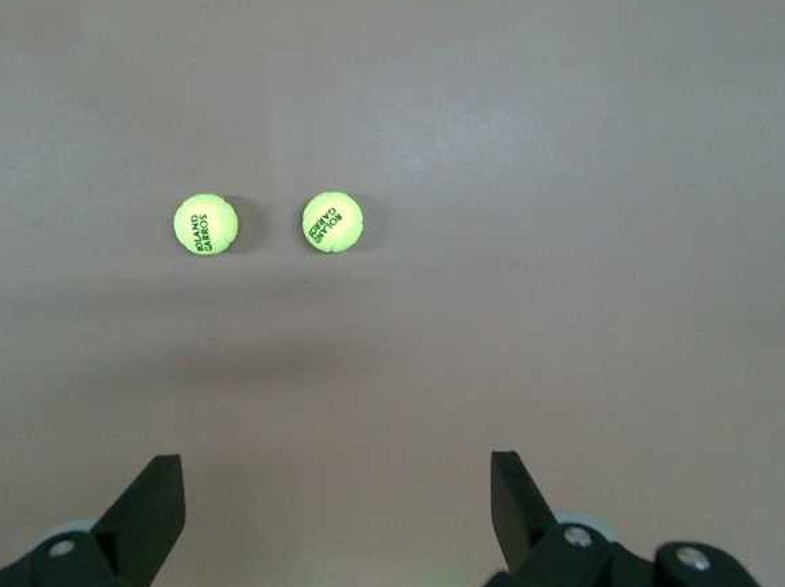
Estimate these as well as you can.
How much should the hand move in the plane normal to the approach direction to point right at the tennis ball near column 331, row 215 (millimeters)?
left: 29mm, then up: 74mm
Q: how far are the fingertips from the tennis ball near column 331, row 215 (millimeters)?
420mm
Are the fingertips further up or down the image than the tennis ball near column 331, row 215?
down
